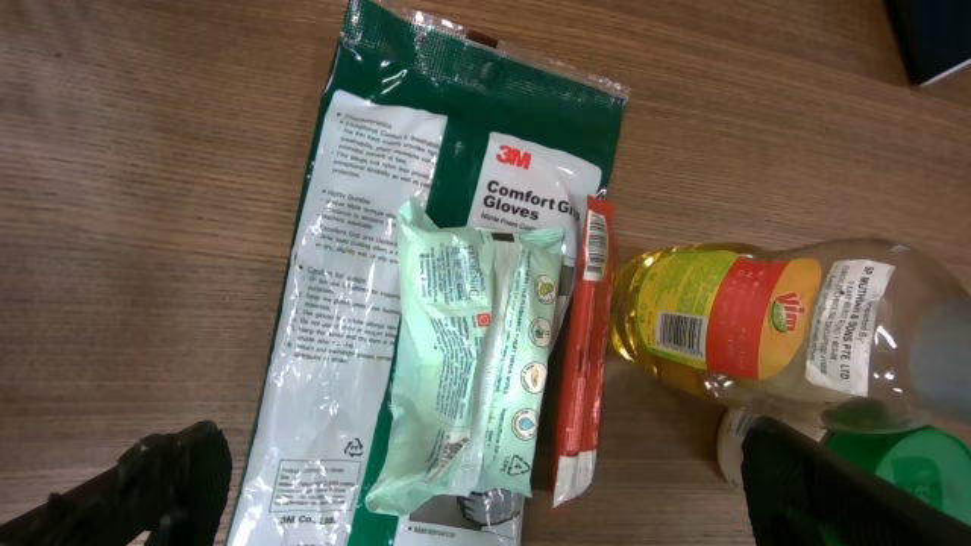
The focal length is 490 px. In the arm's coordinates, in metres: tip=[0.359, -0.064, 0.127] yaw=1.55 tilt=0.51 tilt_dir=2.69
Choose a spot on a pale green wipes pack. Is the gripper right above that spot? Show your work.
Pale green wipes pack: at (480, 275)
Spot straight below the gripper: (425, 360)
Gap right in the picture ≈ 0.021 m
Gap up in the picture ≈ 0.034 m
Picture right, in the arm's axes = (cos(yaw), sin(yaw)) = (cos(1.55), sin(1.55)) = (0.021, 1.000)
Picture up, in the arm's axes = (-sin(yaw), cos(yaw)) = (-1.000, 0.021)
Move = gap right × picture right + gap up × picture up = 0.021 × (0.021, 1.000) + 0.034 × (-1.000, 0.021) = (-0.034, 0.022) m
New position = tip + move = (0.359, -0.064) + (-0.034, 0.022) = (0.325, -0.042) m
Length of the move = √((-0.034)² + 0.022²) = 0.040 m
Lined up (within 0.02 m)? 0.040 ≥ 0.02, so no
